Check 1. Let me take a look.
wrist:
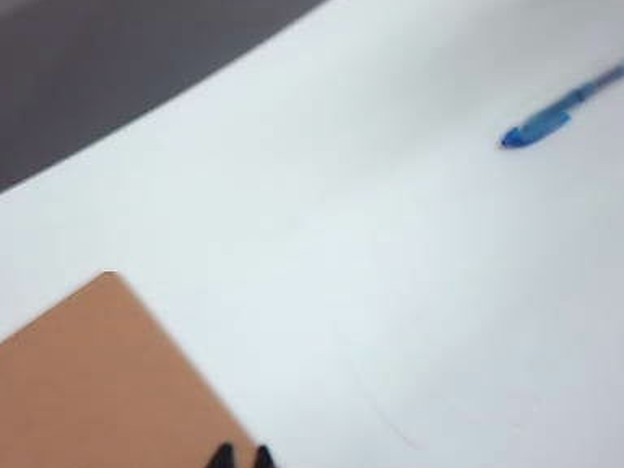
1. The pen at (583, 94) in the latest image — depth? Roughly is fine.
~464 mm
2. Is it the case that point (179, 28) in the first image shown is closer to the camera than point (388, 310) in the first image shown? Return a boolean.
false
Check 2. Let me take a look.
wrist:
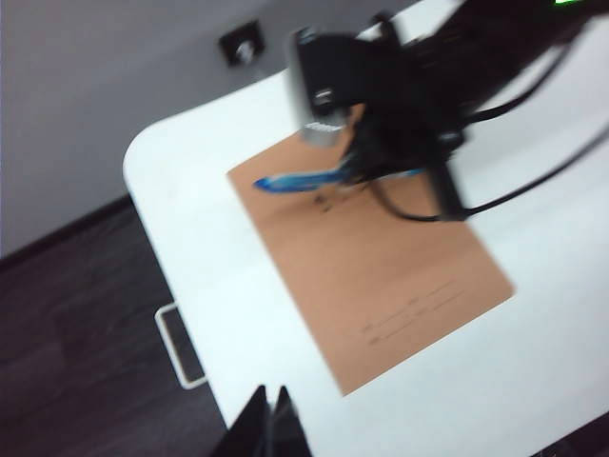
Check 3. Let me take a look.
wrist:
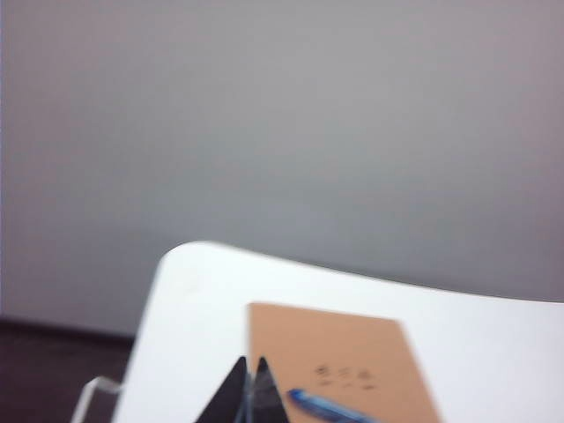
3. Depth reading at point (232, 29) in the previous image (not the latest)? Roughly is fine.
~854 mm
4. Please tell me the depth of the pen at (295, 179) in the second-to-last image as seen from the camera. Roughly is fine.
~360 mm
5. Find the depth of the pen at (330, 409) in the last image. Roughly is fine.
~342 mm
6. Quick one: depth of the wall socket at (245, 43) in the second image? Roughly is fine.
~890 mm
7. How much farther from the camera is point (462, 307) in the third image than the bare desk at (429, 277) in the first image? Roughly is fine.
118 mm
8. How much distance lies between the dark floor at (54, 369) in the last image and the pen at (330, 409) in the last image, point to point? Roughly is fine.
~951 mm
